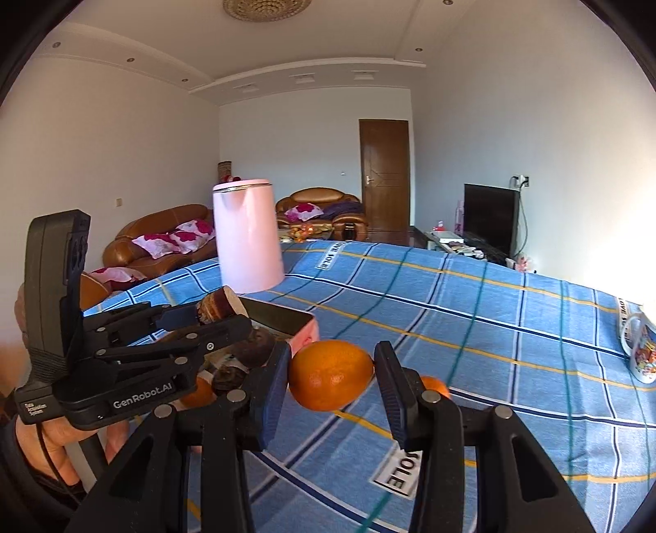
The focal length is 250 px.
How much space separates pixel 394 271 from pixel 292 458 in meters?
0.359

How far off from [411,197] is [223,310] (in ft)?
15.082

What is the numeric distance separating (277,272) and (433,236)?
2019 millimetres

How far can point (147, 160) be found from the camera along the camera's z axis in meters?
2.321

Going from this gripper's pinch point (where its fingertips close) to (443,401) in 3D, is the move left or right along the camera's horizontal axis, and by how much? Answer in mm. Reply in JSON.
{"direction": "right", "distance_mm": 34}

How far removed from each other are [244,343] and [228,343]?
105mm

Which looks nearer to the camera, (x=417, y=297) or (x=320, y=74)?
(x=417, y=297)

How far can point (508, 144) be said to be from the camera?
1.289 m

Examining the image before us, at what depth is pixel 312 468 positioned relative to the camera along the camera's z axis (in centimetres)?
15.8

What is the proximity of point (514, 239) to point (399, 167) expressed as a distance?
10.762 ft

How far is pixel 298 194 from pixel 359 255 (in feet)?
11.885

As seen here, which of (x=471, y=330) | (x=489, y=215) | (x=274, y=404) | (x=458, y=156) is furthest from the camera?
(x=458, y=156)

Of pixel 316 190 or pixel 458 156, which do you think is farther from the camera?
pixel 316 190

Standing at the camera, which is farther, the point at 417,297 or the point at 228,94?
the point at 228,94

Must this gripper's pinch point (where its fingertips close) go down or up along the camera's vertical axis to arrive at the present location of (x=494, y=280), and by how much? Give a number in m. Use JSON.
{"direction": "up", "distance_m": 0.040}

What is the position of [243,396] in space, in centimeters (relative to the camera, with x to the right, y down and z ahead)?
(-2.8, 3.6, 7.2)

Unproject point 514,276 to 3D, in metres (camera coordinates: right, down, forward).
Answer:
(0.313, -0.010, 0.348)

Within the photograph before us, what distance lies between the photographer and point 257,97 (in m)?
3.538

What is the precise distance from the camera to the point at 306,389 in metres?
0.098

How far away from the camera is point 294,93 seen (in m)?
3.508

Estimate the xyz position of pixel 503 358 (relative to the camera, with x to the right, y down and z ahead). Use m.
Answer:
(0.216, 0.095, 0.251)

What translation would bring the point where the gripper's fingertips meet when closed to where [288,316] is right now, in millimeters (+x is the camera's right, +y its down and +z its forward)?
(-57, 8, 193)

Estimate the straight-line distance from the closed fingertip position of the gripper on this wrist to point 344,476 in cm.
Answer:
11.4

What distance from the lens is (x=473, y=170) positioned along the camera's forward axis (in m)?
1.930

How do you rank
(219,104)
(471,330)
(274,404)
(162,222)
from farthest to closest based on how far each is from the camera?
(219,104) → (162,222) → (471,330) → (274,404)

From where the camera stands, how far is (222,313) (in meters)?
0.169

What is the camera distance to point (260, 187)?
42.9 centimetres
